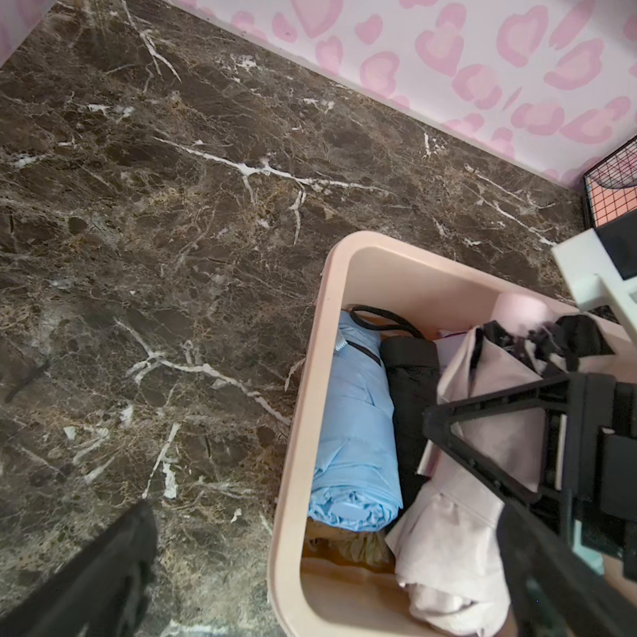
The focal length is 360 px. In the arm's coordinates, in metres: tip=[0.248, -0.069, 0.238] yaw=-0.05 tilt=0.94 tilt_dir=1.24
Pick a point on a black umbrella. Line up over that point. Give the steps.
Black umbrella: pixel (412, 396)
Where the gripper would land: (228, 497)
Gap right in the image ≈ 0.116 m
Gap up in the image ≈ 0.064 m
Image right, in the arm's axes = (cos(yaw), sin(yaw)) = (cos(-0.05), sin(-0.05)) = (0.999, -0.050)
Image up, in the arm's axes = (-sin(yaw), cos(yaw)) = (0.050, 0.999)
Move = gap right · image right + gap up · image up = 0.116 · (0.999, -0.050) + 0.064 · (0.050, 0.999) = (0.119, 0.058) m
Target = tip + move = (0.248, -0.069) + (0.119, 0.058) = (0.367, -0.011) m
Distance to move = √(0.119² + 0.058²) = 0.132 m
Lined up before moving (within 0.02 m)? 0.132 ≥ 0.02, so no
